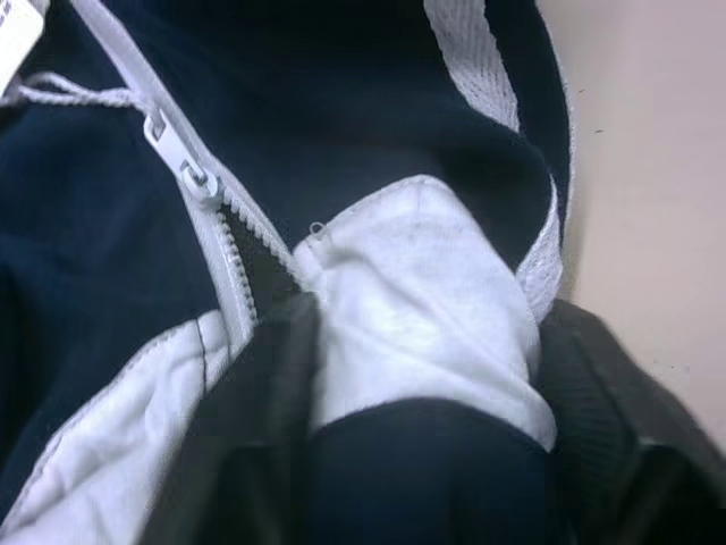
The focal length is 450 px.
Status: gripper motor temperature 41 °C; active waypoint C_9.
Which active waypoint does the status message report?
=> Waypoint C_9
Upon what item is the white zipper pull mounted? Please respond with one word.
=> Zipper
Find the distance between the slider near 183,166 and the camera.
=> approx. 11.0 cm
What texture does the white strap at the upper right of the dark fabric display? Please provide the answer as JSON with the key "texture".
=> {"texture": "woven"}
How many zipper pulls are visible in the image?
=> There is one zipper pull visible.
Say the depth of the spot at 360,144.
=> approx. 11.0 cm
